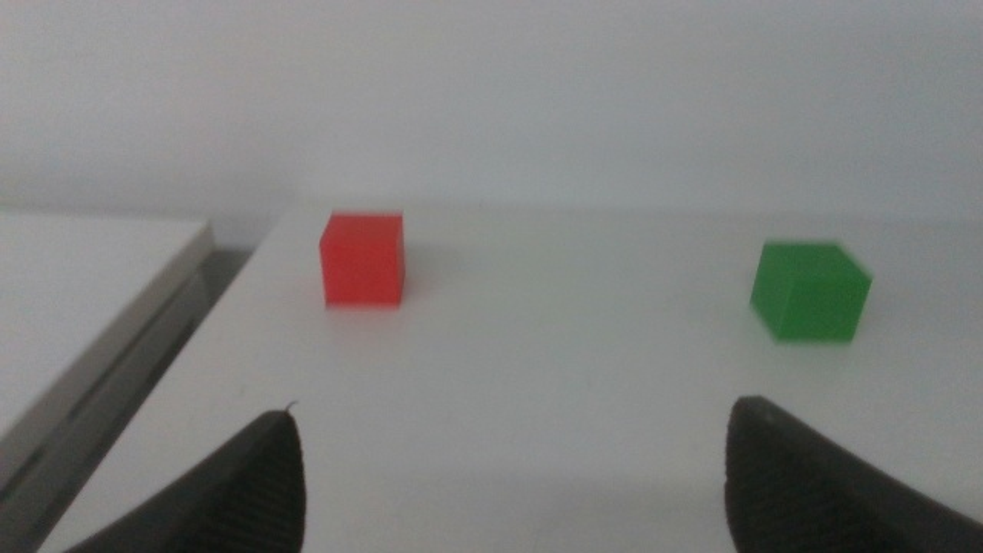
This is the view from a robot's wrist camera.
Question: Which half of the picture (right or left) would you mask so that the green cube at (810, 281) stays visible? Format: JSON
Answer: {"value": "left"}

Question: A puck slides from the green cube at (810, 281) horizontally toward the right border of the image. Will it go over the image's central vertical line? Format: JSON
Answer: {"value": "no"}

